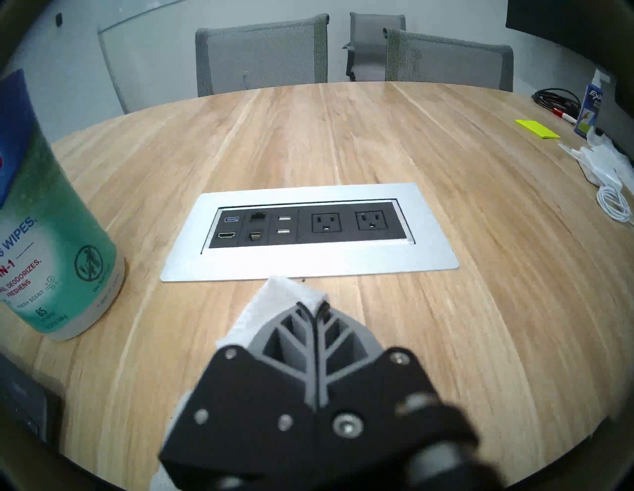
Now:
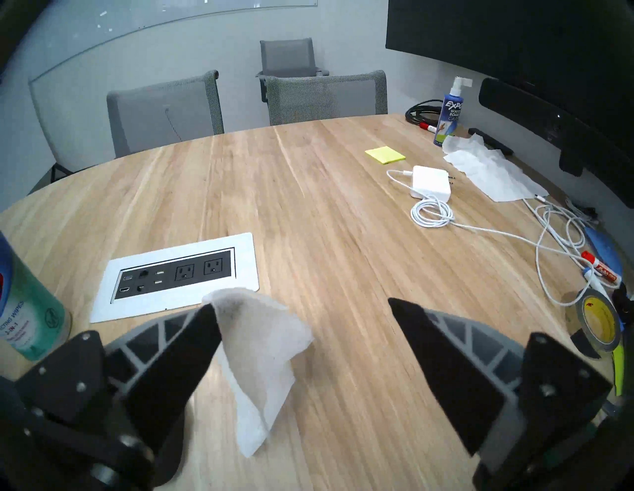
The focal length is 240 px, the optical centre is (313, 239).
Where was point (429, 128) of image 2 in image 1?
[564, 116]
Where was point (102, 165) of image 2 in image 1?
[185, 101]
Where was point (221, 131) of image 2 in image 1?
[325, 81]
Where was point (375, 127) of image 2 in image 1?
[510, 101]
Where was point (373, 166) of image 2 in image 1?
[532, 137]
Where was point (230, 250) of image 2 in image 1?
[391, 201]
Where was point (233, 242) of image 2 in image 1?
[393, 193]
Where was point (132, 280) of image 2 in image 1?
[239, 224]
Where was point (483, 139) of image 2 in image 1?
[612, 142]
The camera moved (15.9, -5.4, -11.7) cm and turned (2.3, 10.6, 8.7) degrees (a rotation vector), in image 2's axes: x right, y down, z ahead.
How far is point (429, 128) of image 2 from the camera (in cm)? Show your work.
Same point in image 1: (564, 116)
Lens distortion: too large to triangulate
Depth by eye ≈ 74.0 cm
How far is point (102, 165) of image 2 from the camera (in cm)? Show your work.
Same point in image 1: (185, 101)
Lens distortion: too large to triangulate
Depth by eye ≈ 64.0 cm
